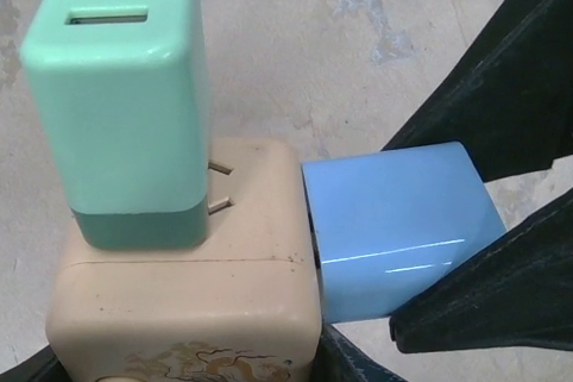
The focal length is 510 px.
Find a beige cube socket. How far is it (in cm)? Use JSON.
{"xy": [184, 326], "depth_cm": 9.8}
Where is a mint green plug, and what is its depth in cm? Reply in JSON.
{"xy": [114, 61], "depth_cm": 7.3}
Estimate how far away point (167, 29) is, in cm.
7.5
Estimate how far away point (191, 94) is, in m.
0.079
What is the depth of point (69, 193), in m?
0.091
